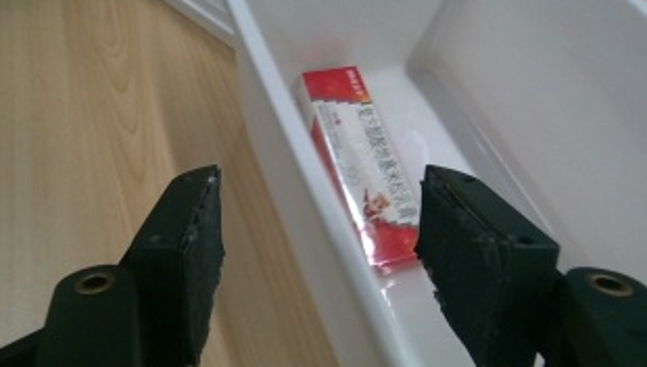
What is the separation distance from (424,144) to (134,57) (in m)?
0.226

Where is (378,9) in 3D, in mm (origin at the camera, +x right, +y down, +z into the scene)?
(35, -112, 294)

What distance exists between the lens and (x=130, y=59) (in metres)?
0.333

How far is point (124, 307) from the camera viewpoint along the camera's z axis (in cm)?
6.0

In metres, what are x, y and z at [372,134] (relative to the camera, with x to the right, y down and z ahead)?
(0.030, -0.031, 0.287)

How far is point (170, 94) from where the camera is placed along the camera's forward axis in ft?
1.052

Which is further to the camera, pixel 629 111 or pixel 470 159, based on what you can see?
pixel 470 159

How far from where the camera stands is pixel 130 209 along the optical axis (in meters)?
0.272

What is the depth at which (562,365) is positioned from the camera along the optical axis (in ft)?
0.231

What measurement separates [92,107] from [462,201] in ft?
0.969

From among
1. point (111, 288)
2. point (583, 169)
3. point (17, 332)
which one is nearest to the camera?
point (111, 288)

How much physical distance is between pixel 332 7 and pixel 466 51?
0.105m

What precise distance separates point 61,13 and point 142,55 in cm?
8.7

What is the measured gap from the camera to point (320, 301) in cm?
24.5

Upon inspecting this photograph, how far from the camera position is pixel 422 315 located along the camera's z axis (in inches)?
10.22

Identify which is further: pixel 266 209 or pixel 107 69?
pixel 107 69

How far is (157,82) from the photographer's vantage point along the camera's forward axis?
325mm

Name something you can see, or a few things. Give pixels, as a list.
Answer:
- bin wall [280,176]
